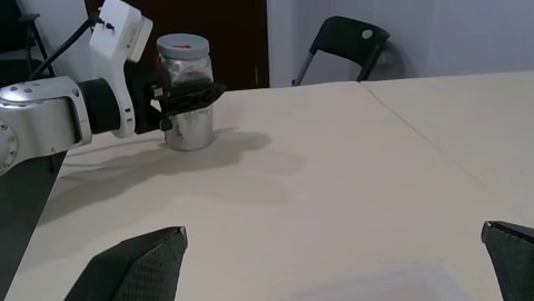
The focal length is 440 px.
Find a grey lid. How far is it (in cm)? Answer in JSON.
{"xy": [172, 46], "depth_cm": 42.7}
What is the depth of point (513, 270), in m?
0.09
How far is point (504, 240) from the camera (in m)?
0.09
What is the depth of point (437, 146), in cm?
51.6
